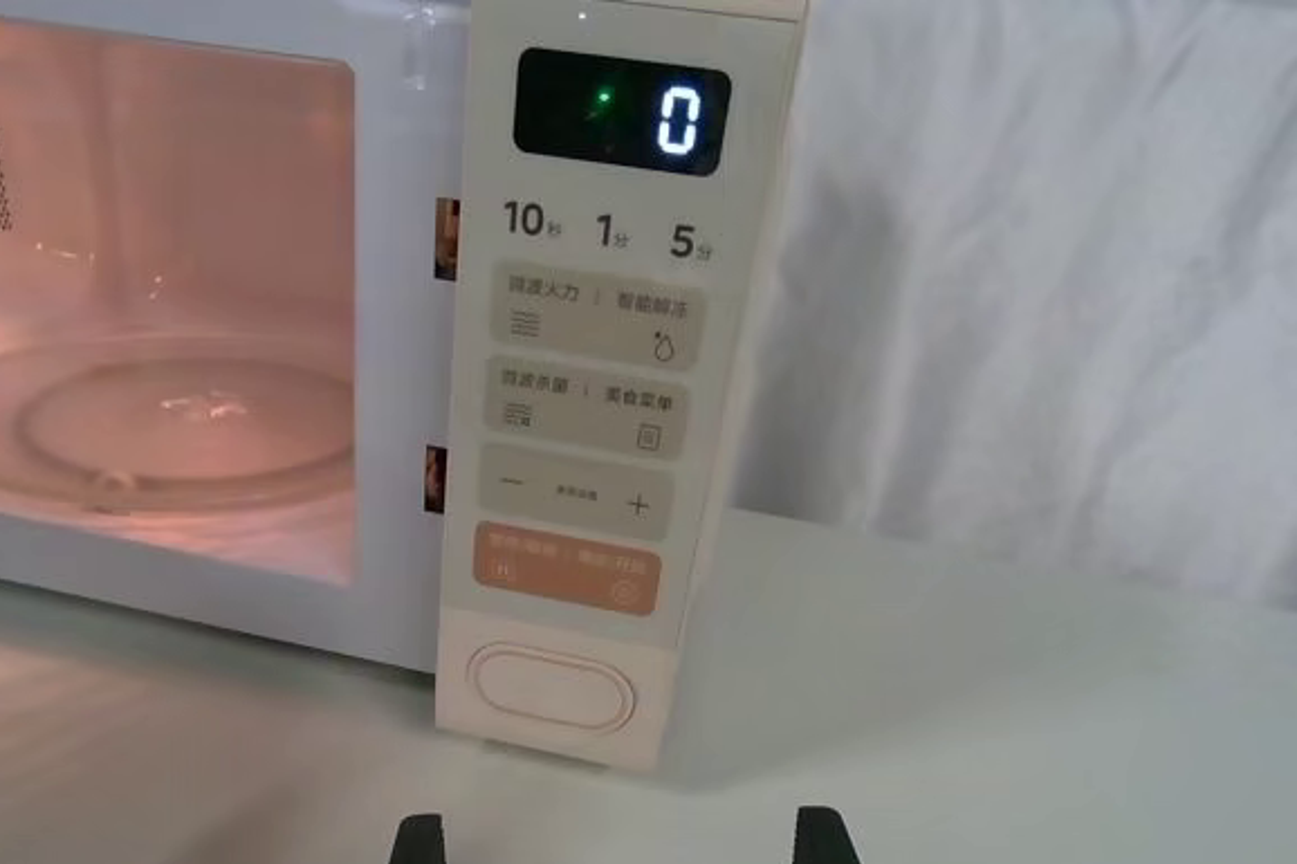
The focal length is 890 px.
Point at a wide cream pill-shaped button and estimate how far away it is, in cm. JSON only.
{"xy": [555, 687], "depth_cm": 29.9}
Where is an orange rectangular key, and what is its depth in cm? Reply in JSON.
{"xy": [573, 571], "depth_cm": 27.8}
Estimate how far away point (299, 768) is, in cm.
31.3
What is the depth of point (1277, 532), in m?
0.58
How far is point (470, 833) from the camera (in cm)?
29.6
